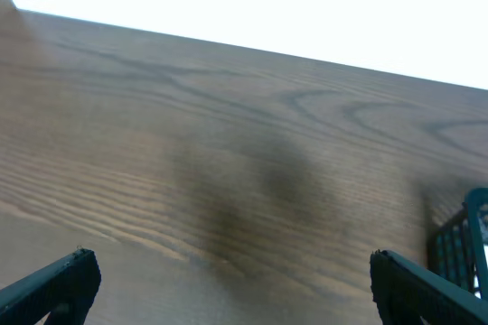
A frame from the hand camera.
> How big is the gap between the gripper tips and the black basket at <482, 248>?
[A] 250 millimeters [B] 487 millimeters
A
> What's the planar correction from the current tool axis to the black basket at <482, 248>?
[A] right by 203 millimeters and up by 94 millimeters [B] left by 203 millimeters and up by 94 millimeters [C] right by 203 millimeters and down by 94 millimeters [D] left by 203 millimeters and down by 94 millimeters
C
